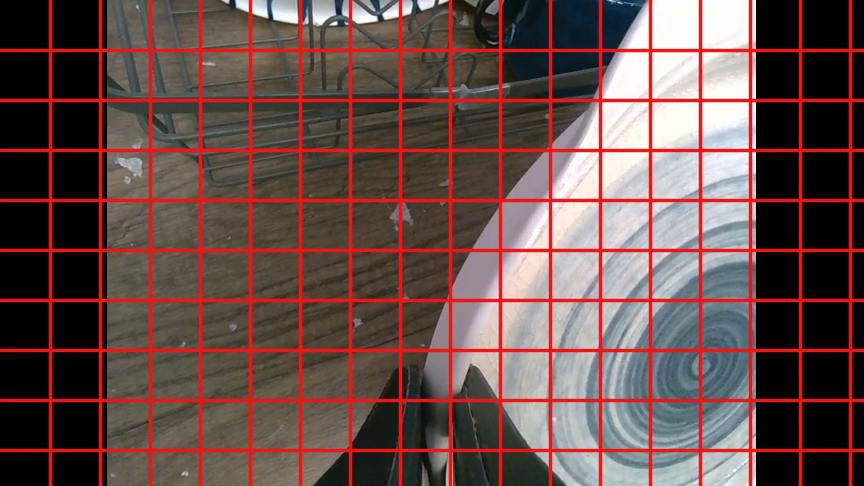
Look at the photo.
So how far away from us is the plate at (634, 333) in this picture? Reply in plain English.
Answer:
Looks like 4.7 inches.
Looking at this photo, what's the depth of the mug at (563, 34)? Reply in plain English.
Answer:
Somewhere near 10.7 inches.
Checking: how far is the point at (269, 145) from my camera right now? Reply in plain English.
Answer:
It's roughly 10.2 inches from the lens.
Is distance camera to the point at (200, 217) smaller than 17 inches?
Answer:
yes
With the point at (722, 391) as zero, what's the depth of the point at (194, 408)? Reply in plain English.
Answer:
Looks like 2.6 inches.
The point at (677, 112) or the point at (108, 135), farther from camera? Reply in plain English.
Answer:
It's the point at (108, 135).
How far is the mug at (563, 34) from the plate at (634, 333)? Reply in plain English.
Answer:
I'd say 9.2 inches.
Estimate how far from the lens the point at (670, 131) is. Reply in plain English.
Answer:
Somewhere near 4.4 inches.
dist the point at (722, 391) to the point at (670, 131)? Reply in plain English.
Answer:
~3.7 inches
